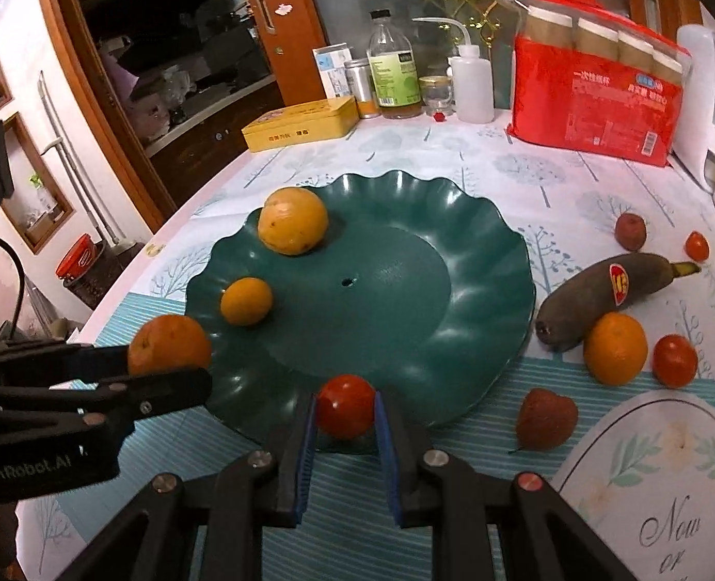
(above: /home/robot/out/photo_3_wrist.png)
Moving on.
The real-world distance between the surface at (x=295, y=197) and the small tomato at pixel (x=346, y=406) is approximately 0.165 meters.
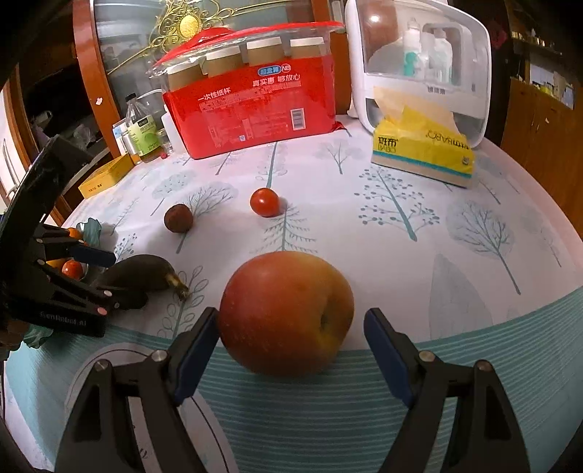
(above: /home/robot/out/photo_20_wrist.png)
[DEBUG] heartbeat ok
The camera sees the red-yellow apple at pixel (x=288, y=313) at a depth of 0.088 meters.
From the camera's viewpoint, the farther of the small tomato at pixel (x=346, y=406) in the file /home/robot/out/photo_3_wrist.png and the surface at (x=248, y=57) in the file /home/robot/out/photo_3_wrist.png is the surface at (x=248, y=57) in the file /home/robot/out/photo_3_wrist.png.
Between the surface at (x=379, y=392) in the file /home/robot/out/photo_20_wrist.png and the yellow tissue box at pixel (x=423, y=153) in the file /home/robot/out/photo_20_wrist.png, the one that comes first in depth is the surface at (x=379, y=392) in the file /home/robot/out/photo_20_wrist.png.
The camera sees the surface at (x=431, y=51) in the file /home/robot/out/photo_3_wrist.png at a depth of 0.419 meters.
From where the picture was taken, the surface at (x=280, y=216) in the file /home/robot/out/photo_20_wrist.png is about 0.217 meters away.
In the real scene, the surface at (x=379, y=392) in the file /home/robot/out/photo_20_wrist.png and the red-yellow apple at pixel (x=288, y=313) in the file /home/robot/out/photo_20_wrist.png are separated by 0.078 meters, point to point.
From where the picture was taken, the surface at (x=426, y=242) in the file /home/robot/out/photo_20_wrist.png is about 0.169 meters away.
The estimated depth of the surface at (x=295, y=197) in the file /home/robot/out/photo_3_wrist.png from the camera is 0.227 meters.
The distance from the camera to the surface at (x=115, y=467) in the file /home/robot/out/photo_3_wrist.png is 0.058 meters.
